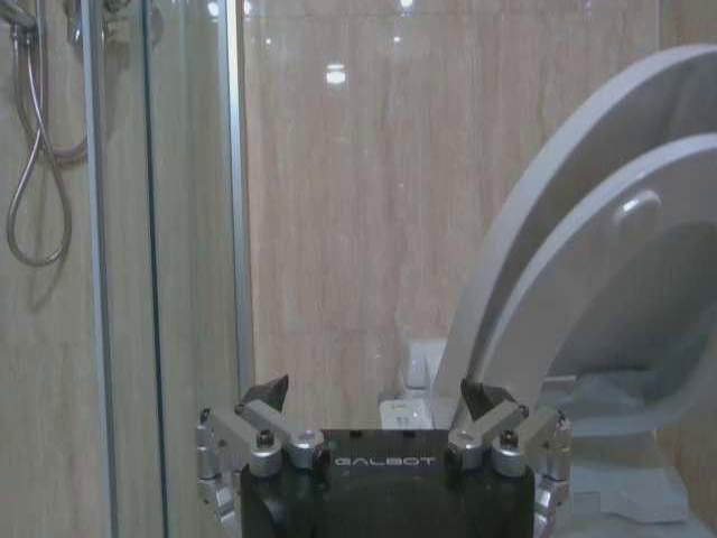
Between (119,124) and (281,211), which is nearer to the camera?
(119,124)

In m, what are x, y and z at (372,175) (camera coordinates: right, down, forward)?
(0.036, -0.190, 0.922)

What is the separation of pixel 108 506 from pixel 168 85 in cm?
47.4

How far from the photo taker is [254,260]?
0.907 metres

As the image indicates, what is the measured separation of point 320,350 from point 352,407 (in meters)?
0.131

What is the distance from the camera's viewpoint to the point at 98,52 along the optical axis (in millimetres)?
480

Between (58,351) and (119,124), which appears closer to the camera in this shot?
(119,124)

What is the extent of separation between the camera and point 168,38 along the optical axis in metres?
0.613

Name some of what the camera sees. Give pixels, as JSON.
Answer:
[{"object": "lid", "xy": [559, 214]}]

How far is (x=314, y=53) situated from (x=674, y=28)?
2.993ft

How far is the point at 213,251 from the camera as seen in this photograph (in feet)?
2.609

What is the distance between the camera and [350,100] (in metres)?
0.922

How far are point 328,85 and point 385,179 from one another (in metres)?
0.230

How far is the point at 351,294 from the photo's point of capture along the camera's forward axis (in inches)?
35.86

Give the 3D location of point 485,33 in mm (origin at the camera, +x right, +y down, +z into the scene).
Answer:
(330, -470, 933)

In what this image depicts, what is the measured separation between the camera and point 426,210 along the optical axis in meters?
0.927

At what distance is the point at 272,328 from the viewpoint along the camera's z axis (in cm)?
90.0
